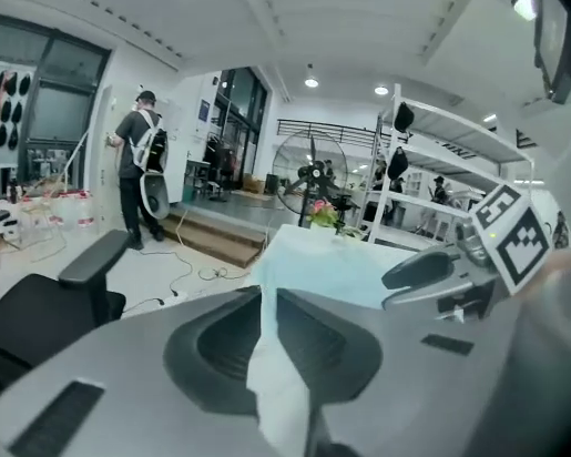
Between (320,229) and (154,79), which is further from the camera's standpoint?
(154,79)

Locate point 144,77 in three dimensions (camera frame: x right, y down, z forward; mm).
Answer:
(-2049, -2211, 1358)

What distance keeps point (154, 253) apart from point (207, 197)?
2074 millimetres

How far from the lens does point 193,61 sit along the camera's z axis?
176.0 centimetres

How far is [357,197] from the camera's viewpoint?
247.4 cm

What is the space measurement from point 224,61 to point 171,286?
3.119m

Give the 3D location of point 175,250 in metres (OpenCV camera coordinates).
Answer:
(-1.196, 0.264, 1.620)

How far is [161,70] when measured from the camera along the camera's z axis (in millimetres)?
1540

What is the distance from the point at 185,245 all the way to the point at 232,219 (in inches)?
30.91

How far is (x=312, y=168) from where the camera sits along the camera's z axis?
1415mm

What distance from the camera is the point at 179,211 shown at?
224.9 cm

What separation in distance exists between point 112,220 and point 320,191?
2.523 meters

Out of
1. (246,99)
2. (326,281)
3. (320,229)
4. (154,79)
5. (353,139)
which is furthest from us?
(353,139)

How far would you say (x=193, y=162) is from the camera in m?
2.732

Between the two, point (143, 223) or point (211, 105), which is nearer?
point (143, 223)

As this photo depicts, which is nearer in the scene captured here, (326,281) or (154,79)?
(326,281)

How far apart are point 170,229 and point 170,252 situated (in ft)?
1.448

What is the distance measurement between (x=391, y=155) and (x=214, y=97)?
3904 mm

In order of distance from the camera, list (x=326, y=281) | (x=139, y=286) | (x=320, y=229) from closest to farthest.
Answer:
(x=326, y=281) → (x=320, y=229) → (x=139, y=286)

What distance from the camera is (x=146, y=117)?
3.708 feet

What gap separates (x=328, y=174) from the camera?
59.73 inches

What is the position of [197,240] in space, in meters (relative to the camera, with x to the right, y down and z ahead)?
(-1.010, 0.152, 1.792)

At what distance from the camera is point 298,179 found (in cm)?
145.1
